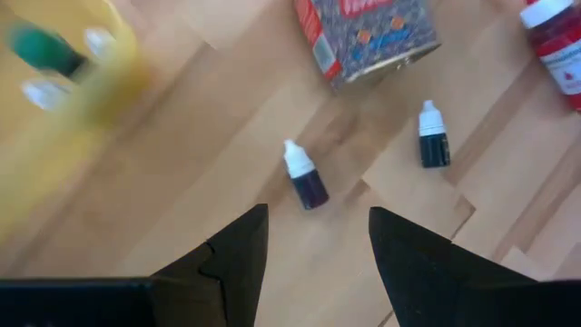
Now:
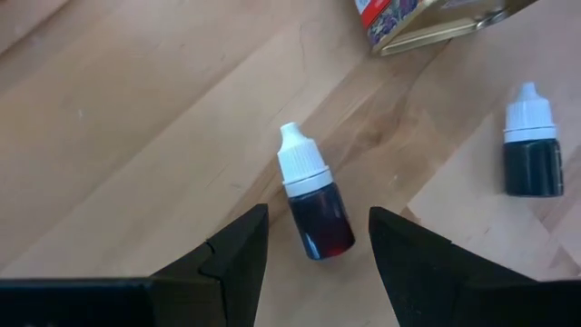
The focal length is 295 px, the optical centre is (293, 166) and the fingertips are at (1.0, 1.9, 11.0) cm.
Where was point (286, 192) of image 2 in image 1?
[290, 175]
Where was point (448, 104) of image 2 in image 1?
[383, 116]
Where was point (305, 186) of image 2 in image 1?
[299, 172]
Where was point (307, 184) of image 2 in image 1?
[300, 171]
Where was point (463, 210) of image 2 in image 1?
[397, 178]
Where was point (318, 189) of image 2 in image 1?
[306, 173]
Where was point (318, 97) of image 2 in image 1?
[303, 122]
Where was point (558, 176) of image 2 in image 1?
[446, 154]
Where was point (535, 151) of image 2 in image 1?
[434, 141]
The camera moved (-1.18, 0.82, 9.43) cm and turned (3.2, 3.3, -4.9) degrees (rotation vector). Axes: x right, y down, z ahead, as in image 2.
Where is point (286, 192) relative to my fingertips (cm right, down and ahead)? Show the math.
In image 1: (290, 175)
Lens distortion: small, but the shift is too small to rely on once the turn is undone
Depth: about 10.6 cm
Right of the camera = (x - centre x) * depth / focal length = (286 - 293) * 10.6 / 295 = -0.3 cm
Down from the camera = (y - centre y) * depth / focal length = (192 - 166) * 10.6 / 295 = 0.9 cm
Offset = (right, down, depth) - fingertips = (-0.3, 0.9, 10.6) - (1.0, 1.9, 11.0) = (-1.3, -1.0, -0.4) cm
Between the fingers? maybe
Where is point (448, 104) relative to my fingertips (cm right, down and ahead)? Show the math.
In image 1: (383, 116)
Lens distortion: small
Corrected for the turn = (383, 116) rotated by (-3.2, -3.3, 4.9) degrees = (367, 140)
Parallax in x = 367 - 448 = -81 px
Pixels from centre = 367 - 293 = 74 px
Depth = (focal length * move right - pixels from centre * move ahead) / parallax = (295 * (-1.18) - 74 * 9.43) / (-81) = (-348.1 - 697.82) / (-81) = -1045.92 / (-81) = 12.9 cm
Right of the camera = (x - centre x) * depth / focal length = (448 - 293) * 12.9 / 295 = 6.8 cm
Down from the camera = (y - centre y) * depth / focal length = (104 - 166) * 12.9 / 295 = -2.7 cm
Offset = (right, down, depth) - fingertips = (6.8, -2.7, 12.9) - (1.0, 1.9, 11.0) = (5.8, -4.6, 1.9) cm
Between the fingers? no
